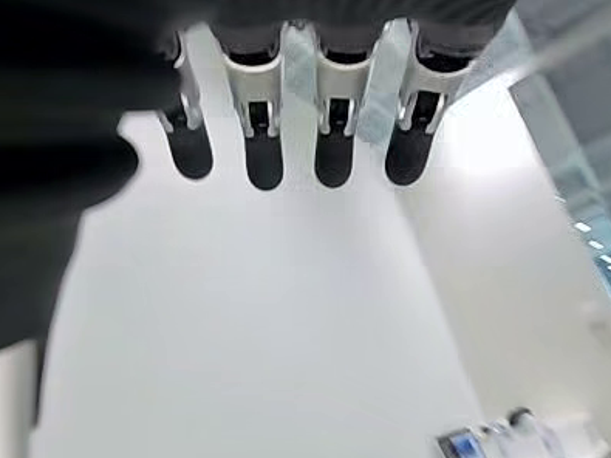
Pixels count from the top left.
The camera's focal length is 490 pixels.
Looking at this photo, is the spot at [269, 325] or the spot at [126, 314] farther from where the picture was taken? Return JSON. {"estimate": "spot at [269, 325]"}
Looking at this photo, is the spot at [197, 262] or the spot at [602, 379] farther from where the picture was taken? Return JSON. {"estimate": "spot at [602, 379]"}
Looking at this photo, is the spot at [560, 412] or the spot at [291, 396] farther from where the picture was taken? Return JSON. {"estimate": "spot at [560, 412]"}
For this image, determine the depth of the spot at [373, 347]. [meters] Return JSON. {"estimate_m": 1.462}
